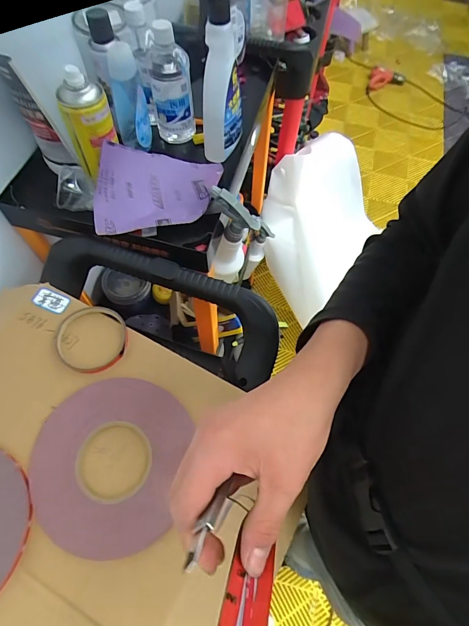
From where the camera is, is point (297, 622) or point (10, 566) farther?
point (297, 622)

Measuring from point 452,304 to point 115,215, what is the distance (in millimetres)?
465

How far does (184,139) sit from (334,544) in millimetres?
656

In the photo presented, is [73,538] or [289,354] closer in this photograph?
[73,538]

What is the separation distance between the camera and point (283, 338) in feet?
5.006

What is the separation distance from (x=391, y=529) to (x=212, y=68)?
59.7cm

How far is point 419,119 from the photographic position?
2005 mm

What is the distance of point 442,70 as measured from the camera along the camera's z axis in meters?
2.063

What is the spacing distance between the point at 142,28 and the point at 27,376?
20.31 inches

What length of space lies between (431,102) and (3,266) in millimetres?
2378

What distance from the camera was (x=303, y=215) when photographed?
1.309 metres

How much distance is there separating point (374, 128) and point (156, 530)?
2152 millimetres

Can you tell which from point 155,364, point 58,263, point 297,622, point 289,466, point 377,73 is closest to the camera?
point 289,466

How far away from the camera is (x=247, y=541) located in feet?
0.743

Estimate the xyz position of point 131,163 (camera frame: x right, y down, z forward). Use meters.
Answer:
(-0.158, -0.229, 0.548)

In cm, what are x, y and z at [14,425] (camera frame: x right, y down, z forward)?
(-25.2, 12.9, 41.0)

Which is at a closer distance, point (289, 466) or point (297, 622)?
point (289, 466)

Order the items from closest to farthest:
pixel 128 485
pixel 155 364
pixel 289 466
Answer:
pixel 289 466 → pixel 128 485 → pixel 155 364

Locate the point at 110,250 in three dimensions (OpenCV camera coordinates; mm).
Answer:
(-187, -95, 539)

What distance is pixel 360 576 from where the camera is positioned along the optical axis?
305 millimetres

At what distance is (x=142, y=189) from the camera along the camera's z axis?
1.847 feet

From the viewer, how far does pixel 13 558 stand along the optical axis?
35.3 cm

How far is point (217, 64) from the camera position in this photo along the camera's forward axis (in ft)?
1.677
